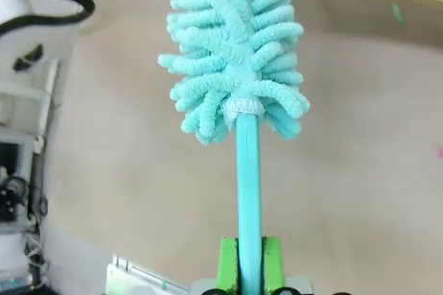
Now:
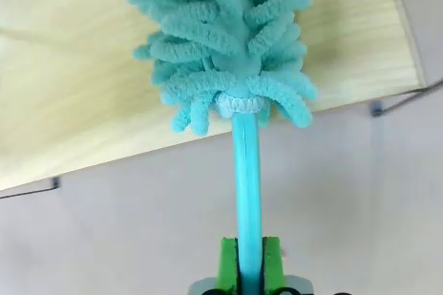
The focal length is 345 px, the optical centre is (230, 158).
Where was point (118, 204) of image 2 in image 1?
[320, 70]
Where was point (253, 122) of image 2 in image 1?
moved
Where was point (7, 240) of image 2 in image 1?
[168, 72]
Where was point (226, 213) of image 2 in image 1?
[412, 107]
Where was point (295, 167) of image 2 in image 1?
out of view
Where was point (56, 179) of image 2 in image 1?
hidden
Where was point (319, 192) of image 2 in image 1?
out of view
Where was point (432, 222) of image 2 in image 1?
out of view
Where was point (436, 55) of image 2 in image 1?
out of view
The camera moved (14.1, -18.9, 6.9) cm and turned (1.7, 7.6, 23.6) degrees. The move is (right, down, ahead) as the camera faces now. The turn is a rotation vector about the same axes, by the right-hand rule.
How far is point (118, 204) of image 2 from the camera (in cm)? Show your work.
Same point in image 1: (320, 70)
Lens distortion: too large to triangulate
Depth ≈ 39.4 cm
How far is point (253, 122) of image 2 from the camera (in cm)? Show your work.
Same point in image 1: it moved, so can't triangulate
Depth ≈ 13.0 cm
